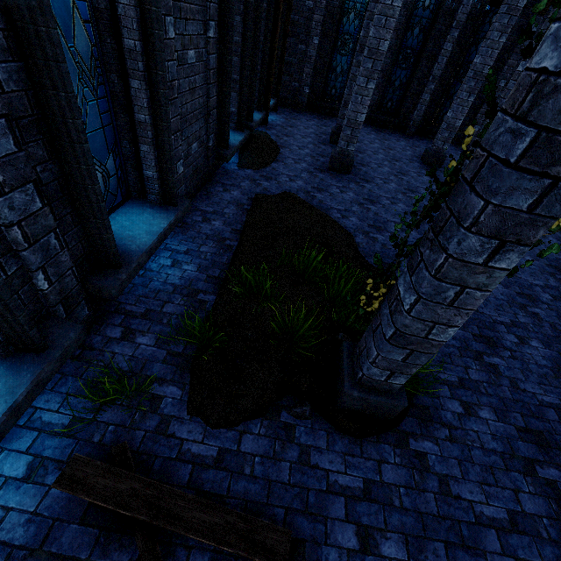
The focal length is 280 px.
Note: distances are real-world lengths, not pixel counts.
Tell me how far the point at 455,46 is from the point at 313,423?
684 inches

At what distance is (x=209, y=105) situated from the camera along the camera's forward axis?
5977 millimetres

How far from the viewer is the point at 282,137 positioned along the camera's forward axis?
11016 millimetres

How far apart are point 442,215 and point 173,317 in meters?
3.41

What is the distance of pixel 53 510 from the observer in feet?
7.59

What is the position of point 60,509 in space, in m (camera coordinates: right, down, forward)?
(-1.82, 1.90, 2.32)

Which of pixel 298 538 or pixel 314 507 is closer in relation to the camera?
pixel 298 538

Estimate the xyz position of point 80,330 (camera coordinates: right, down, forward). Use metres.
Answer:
(-2.08, 0.52, 2.91)

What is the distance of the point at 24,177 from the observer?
2299 mm

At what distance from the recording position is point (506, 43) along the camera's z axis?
12.5 m

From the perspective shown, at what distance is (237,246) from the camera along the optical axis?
5332 mm

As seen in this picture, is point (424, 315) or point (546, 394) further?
point (546, 394)

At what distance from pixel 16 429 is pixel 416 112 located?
1814cm

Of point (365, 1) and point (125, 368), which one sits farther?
point (365, 1)

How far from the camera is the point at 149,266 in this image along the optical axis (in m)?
4.57

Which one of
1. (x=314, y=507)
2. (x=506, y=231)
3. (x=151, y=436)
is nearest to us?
(x=506, y=231)

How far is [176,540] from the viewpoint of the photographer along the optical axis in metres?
2.31

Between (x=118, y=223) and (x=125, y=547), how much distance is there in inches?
147

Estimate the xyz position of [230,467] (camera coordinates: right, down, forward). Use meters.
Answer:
(-0.48, 1.83, 2.74)

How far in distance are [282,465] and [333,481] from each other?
53 centimetres

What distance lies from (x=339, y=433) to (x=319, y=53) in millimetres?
16531

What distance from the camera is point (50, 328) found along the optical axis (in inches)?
110

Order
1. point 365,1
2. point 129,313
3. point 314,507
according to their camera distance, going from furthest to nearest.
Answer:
1. point 365,1
2. point 129,313
3. point 314,507
